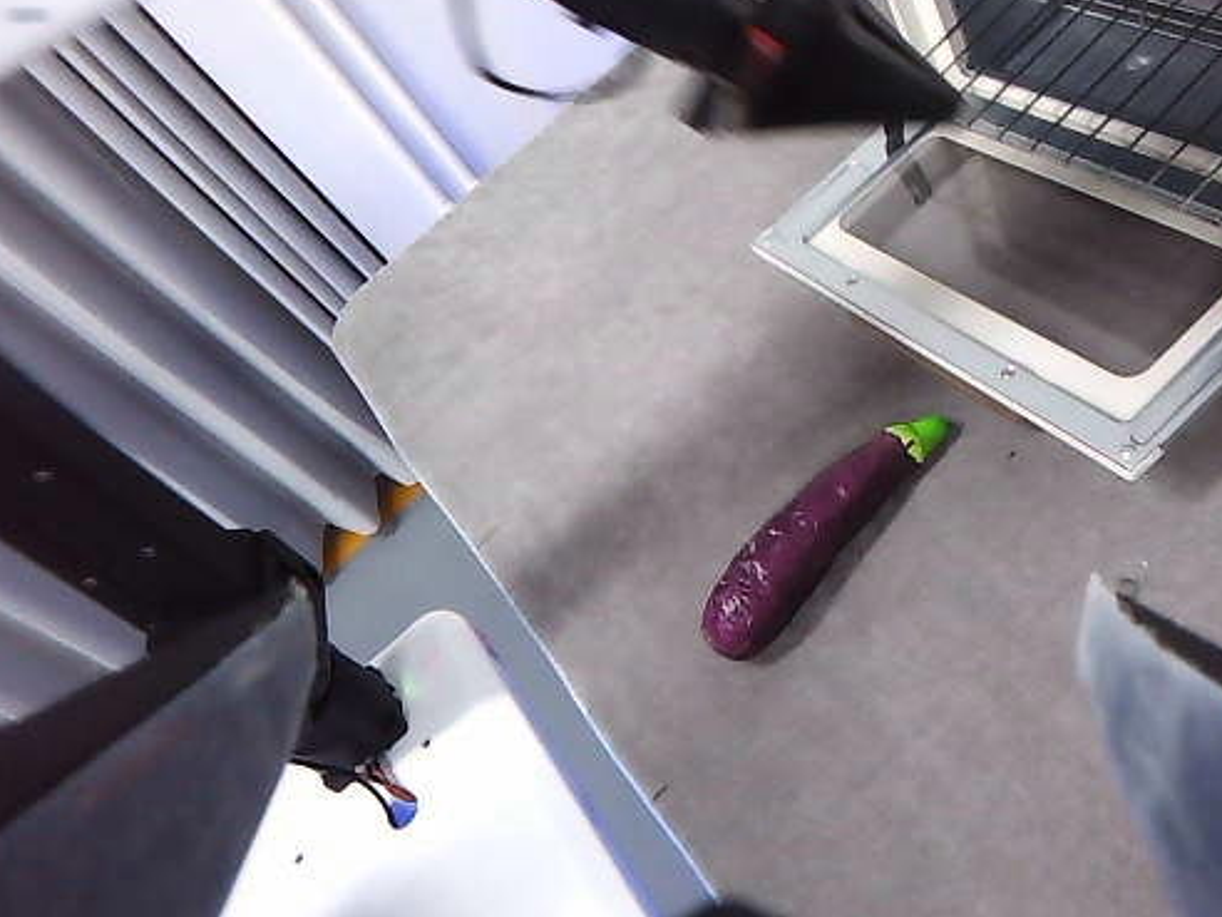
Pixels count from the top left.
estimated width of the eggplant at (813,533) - 3.5 cm
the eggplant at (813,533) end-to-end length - 15.9 cm
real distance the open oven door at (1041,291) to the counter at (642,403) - 25.4 cm
